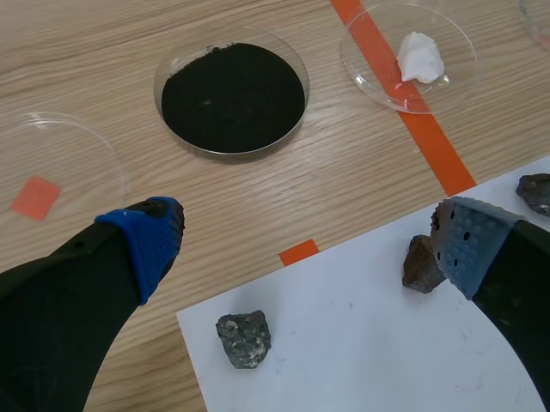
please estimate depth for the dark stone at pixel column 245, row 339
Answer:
14.0cm
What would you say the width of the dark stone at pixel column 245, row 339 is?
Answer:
2.1cm
